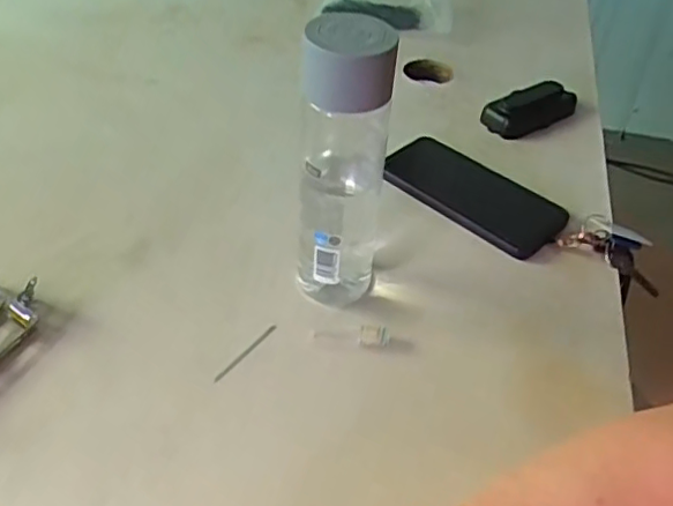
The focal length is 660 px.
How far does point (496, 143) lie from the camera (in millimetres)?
707

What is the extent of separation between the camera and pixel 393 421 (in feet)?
1.41

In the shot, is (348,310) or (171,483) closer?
(171,483)

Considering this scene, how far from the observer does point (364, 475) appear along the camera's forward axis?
0.41m

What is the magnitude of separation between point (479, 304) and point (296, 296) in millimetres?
141

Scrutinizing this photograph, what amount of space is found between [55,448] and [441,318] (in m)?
0.27

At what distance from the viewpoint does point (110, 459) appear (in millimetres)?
399

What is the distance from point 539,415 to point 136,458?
0.840ft

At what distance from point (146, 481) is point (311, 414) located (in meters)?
0.11

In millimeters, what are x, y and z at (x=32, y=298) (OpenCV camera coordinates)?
(-221, 33, 482)

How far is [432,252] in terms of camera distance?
543 millimetres

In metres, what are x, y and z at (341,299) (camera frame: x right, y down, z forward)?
(0.004, 0.036, 0.507)

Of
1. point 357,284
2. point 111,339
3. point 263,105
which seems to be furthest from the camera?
point 263,105

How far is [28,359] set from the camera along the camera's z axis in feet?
1.47

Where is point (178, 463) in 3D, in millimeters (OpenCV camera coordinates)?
(-96, 128, 401)

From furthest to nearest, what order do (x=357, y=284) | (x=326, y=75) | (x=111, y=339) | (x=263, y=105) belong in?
(x=263, y=105)
(x=357, y=284)
(x=111, y=339)
(x=326, y=75)

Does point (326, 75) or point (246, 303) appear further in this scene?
point (246, 303)

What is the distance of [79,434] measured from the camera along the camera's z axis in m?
0.41

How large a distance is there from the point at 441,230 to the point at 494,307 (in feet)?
0.29

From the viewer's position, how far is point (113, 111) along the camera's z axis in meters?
0.69

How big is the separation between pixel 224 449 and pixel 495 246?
11.12 inches

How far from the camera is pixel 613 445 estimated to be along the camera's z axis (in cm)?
34.6
